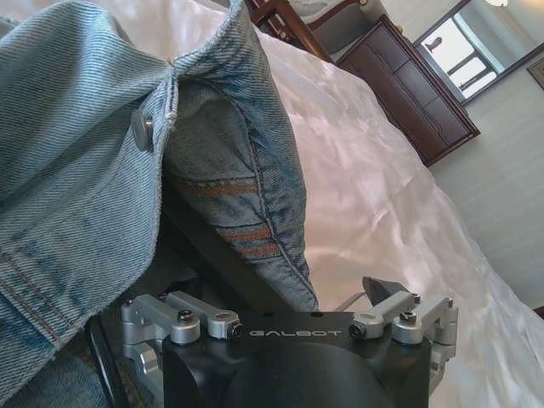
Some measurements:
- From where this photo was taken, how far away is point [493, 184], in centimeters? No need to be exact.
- around 270 cm
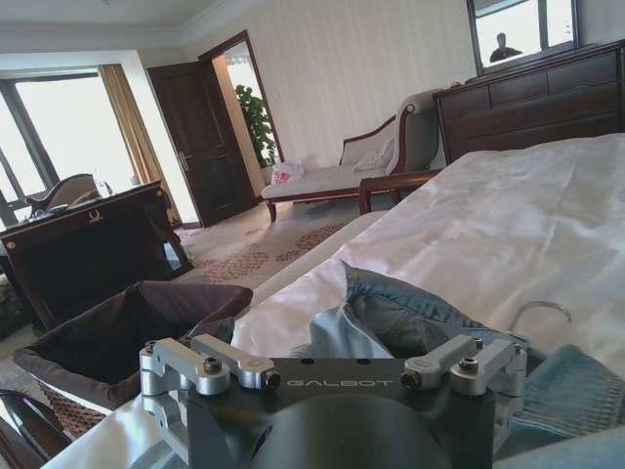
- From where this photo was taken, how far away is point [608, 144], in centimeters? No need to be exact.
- around 112 cm
